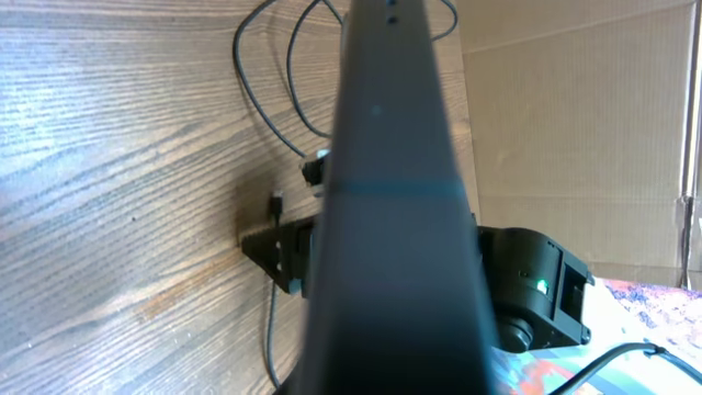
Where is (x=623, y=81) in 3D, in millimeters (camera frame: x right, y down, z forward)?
(571, -245, 741)

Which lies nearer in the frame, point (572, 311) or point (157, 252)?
point (572, 311)

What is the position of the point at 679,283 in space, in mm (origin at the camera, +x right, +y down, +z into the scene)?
(744, 194, 802)

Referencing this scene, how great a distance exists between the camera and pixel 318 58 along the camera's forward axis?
1.555 ft

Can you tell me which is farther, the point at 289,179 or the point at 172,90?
the point at 289,179

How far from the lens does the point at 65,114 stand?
258 millimetres

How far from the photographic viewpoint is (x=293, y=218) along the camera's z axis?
0.440m

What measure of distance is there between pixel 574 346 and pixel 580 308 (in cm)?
2.9

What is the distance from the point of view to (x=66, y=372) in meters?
0.260

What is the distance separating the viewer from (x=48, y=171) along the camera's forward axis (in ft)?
0.823

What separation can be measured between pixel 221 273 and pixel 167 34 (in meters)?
0.229

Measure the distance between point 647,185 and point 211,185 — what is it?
897 millimetres

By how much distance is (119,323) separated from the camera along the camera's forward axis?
28.7 cm

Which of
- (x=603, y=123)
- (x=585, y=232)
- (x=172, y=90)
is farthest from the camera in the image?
(x=585, y=232)

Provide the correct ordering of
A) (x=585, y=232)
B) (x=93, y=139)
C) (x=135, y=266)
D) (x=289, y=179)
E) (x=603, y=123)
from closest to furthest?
(x=93, y=139) → (x=135, y=266) → (x=289, y=179) → (x=603, y=123) → (x=585, y=232)

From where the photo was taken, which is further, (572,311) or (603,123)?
(603,123)

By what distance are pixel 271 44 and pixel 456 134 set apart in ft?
1.908

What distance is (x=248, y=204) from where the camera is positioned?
0.386 m

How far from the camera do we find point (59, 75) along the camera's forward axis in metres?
0.255

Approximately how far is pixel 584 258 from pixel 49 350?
1034 mm

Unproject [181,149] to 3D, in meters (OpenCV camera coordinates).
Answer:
(-0.157, -0.045, 0.327)

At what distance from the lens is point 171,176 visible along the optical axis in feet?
1.049

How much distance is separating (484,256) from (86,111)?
1.070 feet
